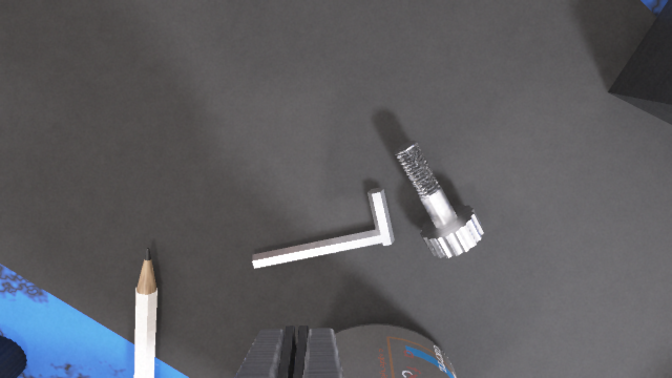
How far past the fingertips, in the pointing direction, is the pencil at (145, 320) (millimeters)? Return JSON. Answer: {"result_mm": 50}
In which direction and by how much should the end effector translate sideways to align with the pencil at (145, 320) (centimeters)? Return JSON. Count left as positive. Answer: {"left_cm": 6}
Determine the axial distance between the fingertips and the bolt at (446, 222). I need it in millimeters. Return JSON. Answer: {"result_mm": 42}
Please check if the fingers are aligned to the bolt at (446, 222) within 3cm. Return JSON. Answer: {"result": false}
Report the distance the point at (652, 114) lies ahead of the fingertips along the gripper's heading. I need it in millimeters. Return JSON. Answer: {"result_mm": 55}
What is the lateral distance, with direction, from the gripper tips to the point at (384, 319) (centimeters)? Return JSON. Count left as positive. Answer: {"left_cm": -3}
